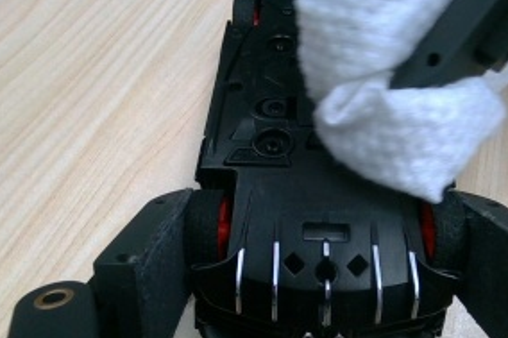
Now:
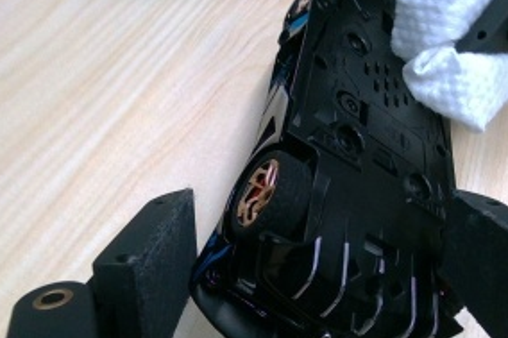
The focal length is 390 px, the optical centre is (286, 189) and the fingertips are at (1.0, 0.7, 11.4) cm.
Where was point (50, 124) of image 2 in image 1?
[38, 122]
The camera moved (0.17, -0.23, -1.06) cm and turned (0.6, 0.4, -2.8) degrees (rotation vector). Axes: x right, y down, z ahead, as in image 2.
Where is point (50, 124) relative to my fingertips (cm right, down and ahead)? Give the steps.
Match in image 1: (38, 122)
Lens distortion: small
Corrected for the turn = (38, 122) rotated by (-0.6, -0.4, 2.8) degrees = (38, 114)
Disparity in x = 38 - 50 = -12 px
Pixels from centre = 38 - 286 = -248 px
Depth = (focal length * move right - pixels from centre * move ahead) / disparity = (390 * 0.17 - (-248) * (-1.06)) / (-12) = (66.3 - 262.88) / (-12) = -196.58 / (-12) = 16.4 cm
Right of the camera = (x - centre x) * depth / focal length = (50 - 286) * 16.4 / 390 = -9.9 cm
Down from the camera = (y - centre y) * depth / focal length = (124 - 189) * 16.4 / 390 = -2.7 cm
From the fingertips = (right, down, depth) - fingertips = (-9.9, -2.7, 16.4) - (1.0, 0.7, 11.4) = (-10.9, -3.4, 5.0) cm
Between the fingers? no
